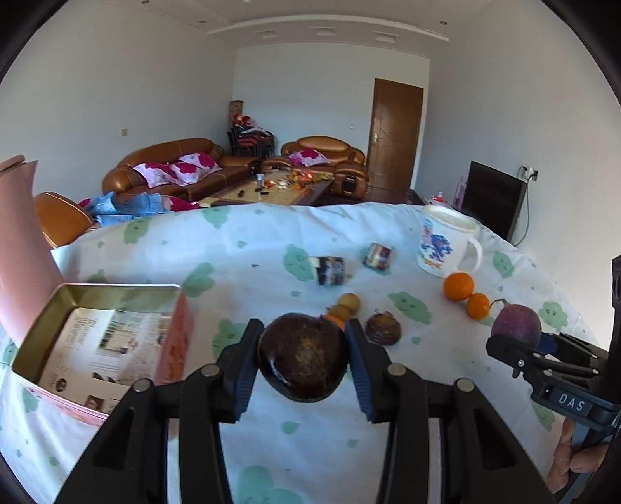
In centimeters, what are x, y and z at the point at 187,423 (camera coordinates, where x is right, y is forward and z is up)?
(-3.2, 4.9, -4.3)

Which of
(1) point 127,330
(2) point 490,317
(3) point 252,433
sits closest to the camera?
(3) point 252,433

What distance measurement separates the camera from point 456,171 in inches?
88.47

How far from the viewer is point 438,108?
260.6 cm

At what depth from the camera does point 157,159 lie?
2.132 metres

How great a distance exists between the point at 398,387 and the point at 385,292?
0.251 m

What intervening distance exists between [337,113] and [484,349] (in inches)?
169.64

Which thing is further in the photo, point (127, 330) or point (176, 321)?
point (127, 330)

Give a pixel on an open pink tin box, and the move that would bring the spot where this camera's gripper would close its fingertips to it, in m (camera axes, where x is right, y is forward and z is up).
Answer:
[175,345], offset (-0.111, 0.045, -0.035)

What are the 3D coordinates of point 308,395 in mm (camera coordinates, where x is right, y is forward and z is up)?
(2, 90, -55)

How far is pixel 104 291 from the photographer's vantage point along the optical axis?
0.678 ft

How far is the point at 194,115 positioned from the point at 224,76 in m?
1.194

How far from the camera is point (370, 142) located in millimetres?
3708

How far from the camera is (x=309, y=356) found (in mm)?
93

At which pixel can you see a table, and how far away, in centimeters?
(272, 434), 14.5 centimeters

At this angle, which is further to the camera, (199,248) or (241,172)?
(241,172)

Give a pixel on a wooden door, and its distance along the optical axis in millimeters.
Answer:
[394,136], 3559 millimeters

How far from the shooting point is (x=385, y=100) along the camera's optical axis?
324.3 centimetres

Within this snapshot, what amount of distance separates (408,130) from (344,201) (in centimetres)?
204.8

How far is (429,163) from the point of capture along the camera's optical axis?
3154 mm
